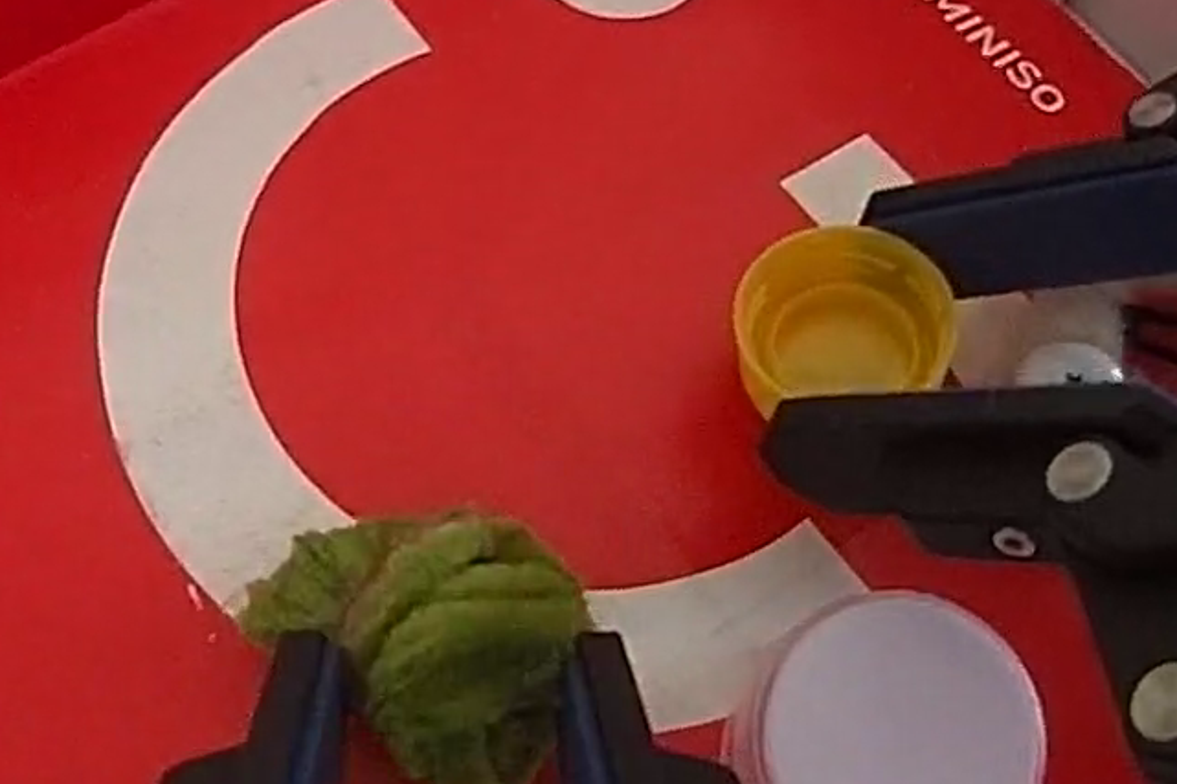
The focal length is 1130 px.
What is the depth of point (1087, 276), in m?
0.13
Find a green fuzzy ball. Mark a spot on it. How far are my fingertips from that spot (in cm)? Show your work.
Where the fingertips would meet: at (446, 677), depth ≈ 13.1 cm
Green fuzzy ball: at (461, 614), depth ≈ 11.5 cm
Forward = object depth − fingertip depth = 11.5 − 13.1 = -1.6 cm
Right of the fingertips ≈ 0.2 cm
Down from the fingertips ≈ -1.1 cm
Distance = √(forward² + right² + down²) = √((-1.6)² + 0.2² + (-1.1)²) = 2.0 cm
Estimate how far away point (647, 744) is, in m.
0.10
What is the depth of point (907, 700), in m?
0.12
